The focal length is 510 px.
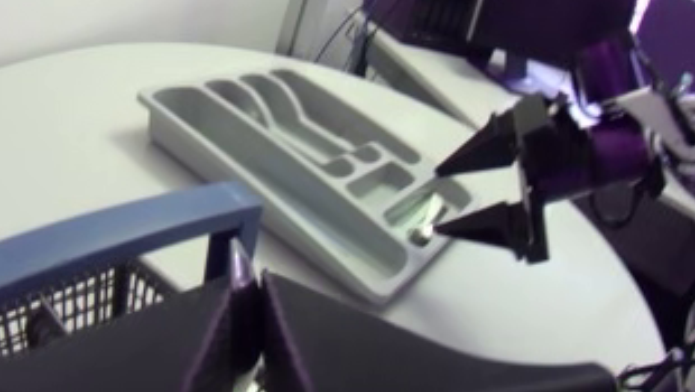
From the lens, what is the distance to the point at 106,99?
0.609 m

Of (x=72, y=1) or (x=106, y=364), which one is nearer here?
(x=106, y=364)

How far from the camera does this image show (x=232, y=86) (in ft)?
2.114

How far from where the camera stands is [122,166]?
0.506 metres

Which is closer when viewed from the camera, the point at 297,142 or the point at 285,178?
the point at 285,178

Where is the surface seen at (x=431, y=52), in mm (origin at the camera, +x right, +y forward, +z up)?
(251, 1412, 405)

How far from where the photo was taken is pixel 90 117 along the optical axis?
1.847ft

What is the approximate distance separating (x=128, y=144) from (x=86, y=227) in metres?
0.459

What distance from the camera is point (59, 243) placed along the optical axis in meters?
0.119

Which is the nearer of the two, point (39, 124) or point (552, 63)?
point (39, 124)

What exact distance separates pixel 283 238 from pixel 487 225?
19.6 centimetres

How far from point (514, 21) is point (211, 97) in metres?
0.950

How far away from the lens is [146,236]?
0.458 feet

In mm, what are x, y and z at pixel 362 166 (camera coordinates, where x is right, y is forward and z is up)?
(17, 588, 33)

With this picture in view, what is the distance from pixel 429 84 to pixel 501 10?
293 mm

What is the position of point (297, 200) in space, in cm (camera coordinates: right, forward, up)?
(-5.5, 55.7, -0.5)

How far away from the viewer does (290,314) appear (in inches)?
2.98

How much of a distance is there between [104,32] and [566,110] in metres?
0.741

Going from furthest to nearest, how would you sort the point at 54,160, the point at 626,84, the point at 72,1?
the point at 72,1
the point at 54,160
the point at 626,84

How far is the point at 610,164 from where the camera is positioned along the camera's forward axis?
0.378m

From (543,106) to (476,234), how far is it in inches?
4.73

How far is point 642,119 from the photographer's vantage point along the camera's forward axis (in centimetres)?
35.9

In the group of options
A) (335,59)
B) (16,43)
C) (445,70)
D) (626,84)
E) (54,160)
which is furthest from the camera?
(335,59)
